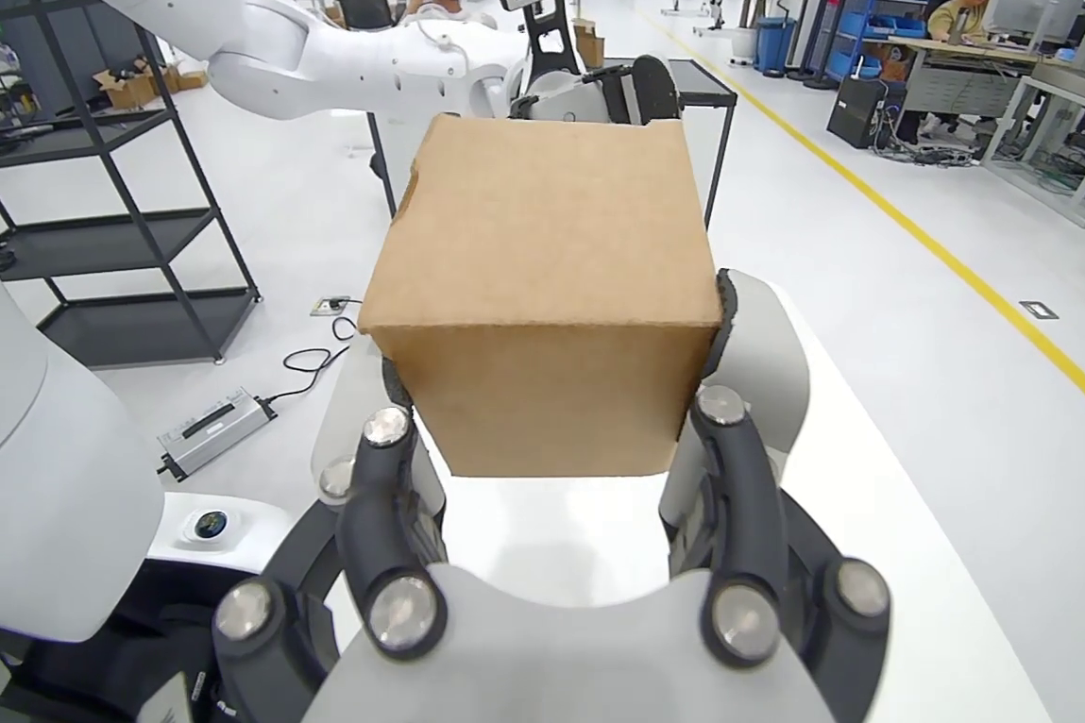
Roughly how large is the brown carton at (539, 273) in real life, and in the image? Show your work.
True span ≈ 11.4 cm
Endpoints: (537, 477), (542, 122)
Span in the image = √((542 − 537)² + (477 − 122)²) = 355 px
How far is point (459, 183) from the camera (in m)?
0.12
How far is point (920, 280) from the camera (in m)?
1.91
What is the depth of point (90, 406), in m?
0.32
